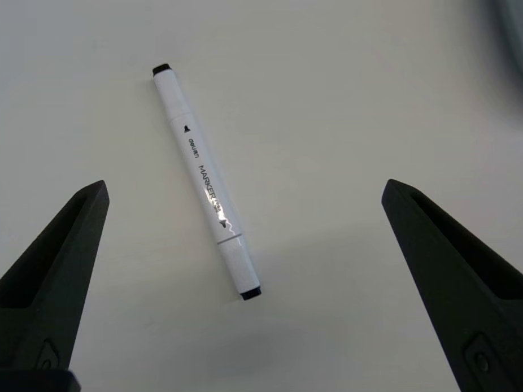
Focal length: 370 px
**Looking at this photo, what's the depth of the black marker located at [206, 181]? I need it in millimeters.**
217 mm

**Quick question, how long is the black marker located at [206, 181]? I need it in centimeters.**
15.3 cm

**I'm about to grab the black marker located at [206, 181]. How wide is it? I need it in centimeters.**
1.7 cm

